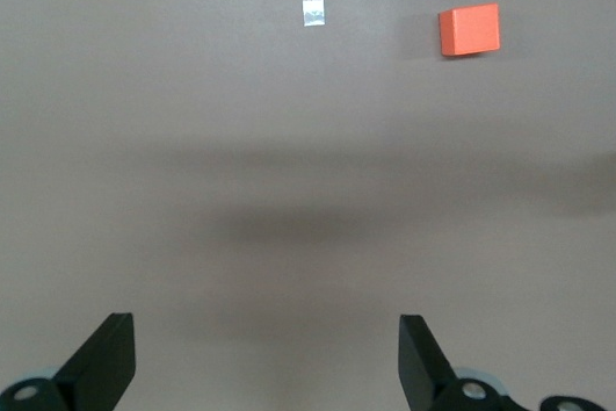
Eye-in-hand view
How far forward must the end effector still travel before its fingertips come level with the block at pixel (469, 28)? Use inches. 13.2
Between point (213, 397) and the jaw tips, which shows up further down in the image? point (213, 397)
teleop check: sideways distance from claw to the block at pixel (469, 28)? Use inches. right: 7.7
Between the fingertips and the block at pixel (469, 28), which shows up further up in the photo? the block at pixel (469, 28)
